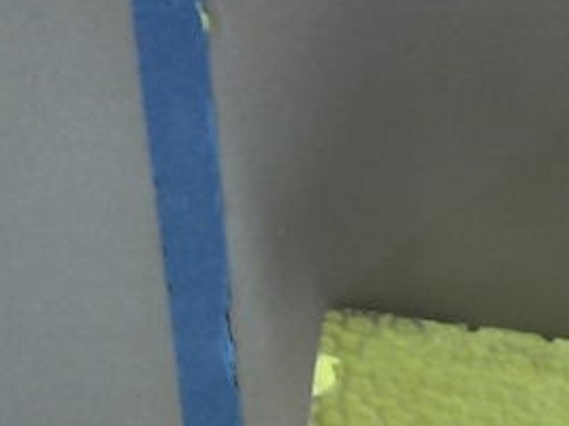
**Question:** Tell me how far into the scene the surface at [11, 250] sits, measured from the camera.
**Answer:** In this image, the depth of the surface at [11, 250] is roughly 16.0 cm.

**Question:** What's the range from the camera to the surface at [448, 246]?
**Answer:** Along the camera's viewing axis, the surface at [448, 246] is 15.1 cm out.

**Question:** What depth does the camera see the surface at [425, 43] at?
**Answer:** By my estimate, the surface at [425, 43] is 13.8 cm from the camera.

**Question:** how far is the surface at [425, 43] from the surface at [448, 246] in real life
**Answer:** The distance separating the surface at [448, 246] and the surface at [425, 43] is roughly 3.2 cm.

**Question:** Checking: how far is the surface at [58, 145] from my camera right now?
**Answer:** The surface at [58, 145] lies at roughly 15.2 cm from the camera.

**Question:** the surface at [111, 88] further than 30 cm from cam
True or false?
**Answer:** False

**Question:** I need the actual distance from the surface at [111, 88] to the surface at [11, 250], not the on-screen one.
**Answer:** Between the surface at [111, 88] and the surface at [11, 250], the distance is 3.2 cm.

